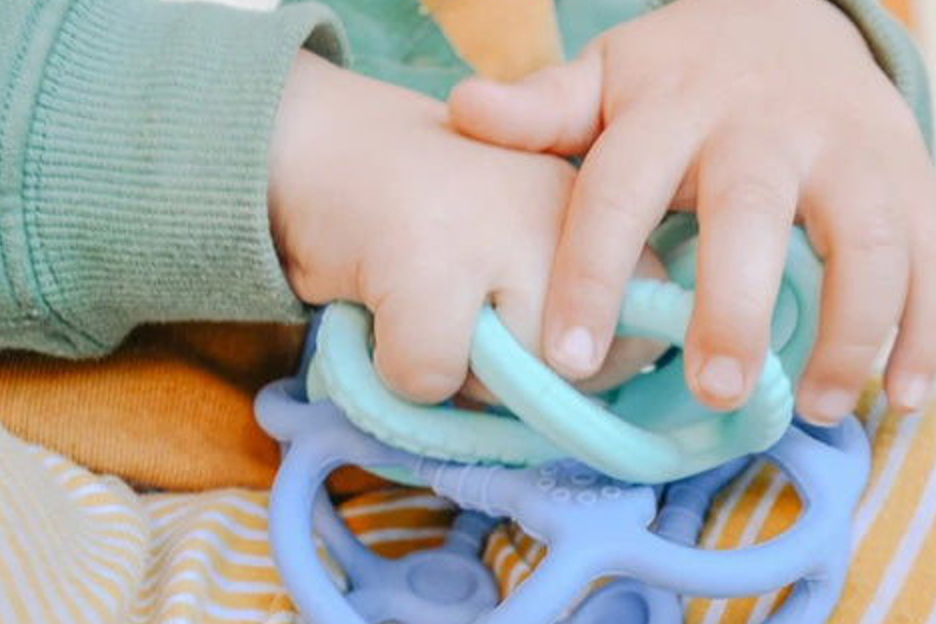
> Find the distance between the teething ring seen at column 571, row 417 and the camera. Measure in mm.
303 mm
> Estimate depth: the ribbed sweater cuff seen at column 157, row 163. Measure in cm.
33.5 cm
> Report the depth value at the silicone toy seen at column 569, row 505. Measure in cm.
31.0 cm
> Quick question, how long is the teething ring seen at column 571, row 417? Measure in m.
0.077 m
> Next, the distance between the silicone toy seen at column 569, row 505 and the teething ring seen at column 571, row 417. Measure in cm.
1.5 cm
